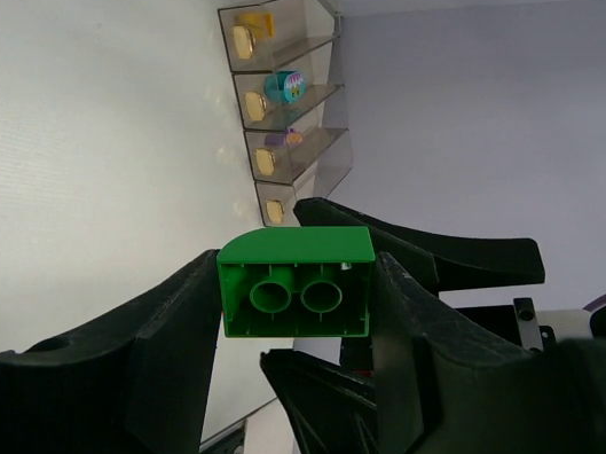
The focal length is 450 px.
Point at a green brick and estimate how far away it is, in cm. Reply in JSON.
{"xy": [296, 287], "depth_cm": 13.5}
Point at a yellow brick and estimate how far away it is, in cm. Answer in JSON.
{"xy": [253, 24], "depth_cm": 53.8}
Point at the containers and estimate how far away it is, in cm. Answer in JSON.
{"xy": [332, 9], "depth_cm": 80.2}
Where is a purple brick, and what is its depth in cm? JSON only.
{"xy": [275, 139], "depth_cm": 59.9}
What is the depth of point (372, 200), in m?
0.83
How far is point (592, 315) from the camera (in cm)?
20.8
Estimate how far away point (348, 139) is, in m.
0.82
